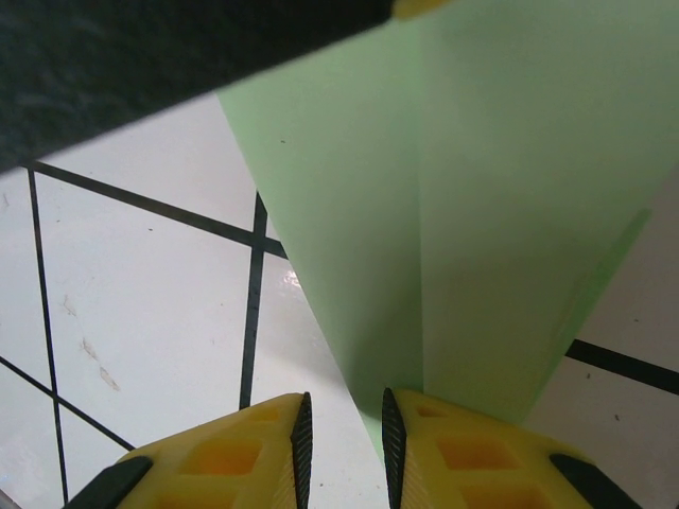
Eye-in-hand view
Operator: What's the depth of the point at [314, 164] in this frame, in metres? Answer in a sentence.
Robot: The distance between the lens and the point at [314, 164] is 0.093 metres.
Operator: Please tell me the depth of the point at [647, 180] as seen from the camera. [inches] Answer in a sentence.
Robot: The point at [647, 180] sits 2.6 inches from the camera.
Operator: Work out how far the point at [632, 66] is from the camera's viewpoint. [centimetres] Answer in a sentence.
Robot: Seen from the camera, the point at [632, 66] lies at a depth of 6.3 centimetres.
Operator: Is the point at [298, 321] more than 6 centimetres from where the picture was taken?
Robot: Yes.
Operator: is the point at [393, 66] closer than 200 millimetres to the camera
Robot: Yes.
